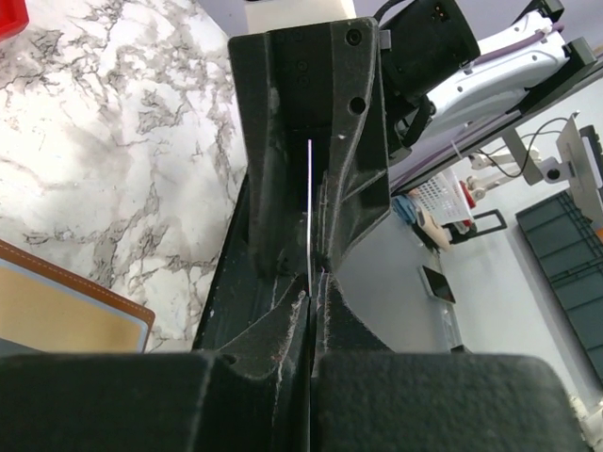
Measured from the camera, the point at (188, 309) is 12.7 in away.
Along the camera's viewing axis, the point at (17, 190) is 10.4 in out.
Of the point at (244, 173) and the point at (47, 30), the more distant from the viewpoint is the point at (244, 173).
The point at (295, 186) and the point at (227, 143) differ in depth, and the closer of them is the point at (295, 186).
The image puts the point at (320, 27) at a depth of 8.0 in.
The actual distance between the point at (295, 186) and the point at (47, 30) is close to 10.6 in.
